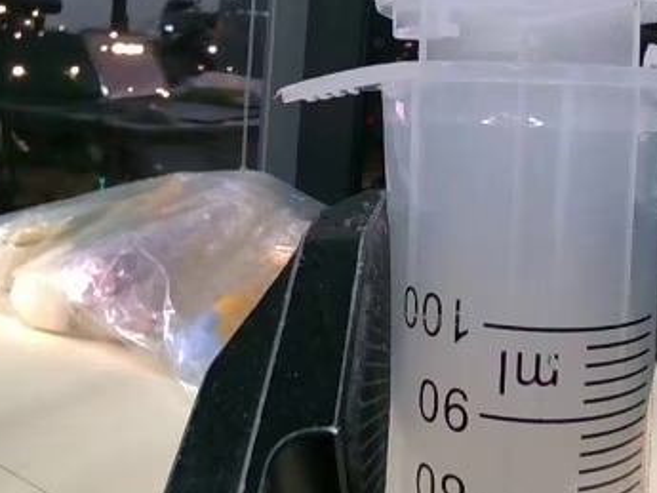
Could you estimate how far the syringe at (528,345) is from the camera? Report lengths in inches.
3.3 in
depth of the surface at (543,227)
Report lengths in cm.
8.0 cm
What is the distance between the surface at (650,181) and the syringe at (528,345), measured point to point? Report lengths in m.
0.023 m
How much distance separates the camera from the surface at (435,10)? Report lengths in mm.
83 mm
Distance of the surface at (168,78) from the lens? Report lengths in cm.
104.4 cm
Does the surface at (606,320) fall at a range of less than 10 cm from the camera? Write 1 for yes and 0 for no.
1
